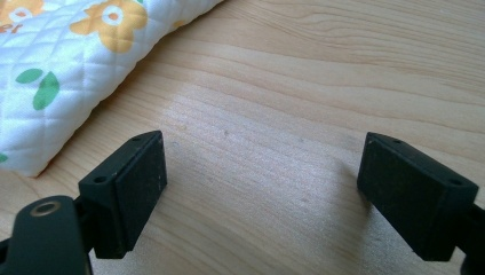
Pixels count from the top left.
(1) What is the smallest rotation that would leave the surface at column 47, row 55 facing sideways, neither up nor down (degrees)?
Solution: 86
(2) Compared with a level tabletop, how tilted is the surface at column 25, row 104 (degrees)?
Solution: 28
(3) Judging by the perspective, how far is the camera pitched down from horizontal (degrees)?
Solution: 64
